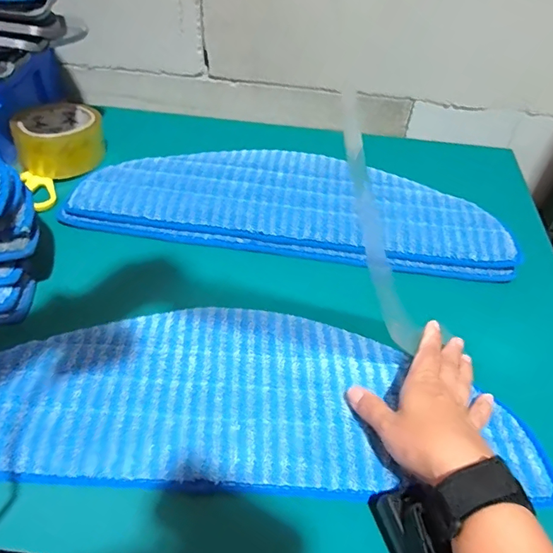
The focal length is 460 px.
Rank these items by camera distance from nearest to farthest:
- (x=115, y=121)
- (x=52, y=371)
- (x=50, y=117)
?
(x=52, y=371)
(x=50, y=117)
(x=115, y=121)

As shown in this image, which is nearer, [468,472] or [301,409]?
[468,472]

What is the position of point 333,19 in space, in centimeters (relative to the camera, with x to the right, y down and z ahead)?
(7.4, -33.4, 60.1)

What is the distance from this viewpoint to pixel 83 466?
1.137 ft

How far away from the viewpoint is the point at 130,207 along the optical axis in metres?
0.527

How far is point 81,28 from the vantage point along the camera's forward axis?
54.6 cm

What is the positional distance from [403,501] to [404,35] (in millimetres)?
561

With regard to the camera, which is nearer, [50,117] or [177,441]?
[177,441]

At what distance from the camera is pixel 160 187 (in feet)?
1.788

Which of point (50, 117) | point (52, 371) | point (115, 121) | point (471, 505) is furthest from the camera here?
point (115, 121)

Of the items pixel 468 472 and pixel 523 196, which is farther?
pixel 523 196

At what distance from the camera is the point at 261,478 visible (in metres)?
0.352

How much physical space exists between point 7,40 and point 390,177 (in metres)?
0.448

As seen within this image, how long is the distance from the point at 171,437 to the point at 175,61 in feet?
1.716

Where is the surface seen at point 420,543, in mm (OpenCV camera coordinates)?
(91, 170, 294)

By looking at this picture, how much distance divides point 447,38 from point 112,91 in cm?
48.1

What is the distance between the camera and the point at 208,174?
56.8 cm

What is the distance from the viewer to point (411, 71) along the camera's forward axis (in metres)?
0.641

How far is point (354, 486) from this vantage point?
351mm

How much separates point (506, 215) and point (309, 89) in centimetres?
32.5

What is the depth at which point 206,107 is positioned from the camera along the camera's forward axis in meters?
0.706

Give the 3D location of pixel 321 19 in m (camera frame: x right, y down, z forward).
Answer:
(0.059, -0.335, 0.603)

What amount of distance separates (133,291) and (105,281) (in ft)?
0.101
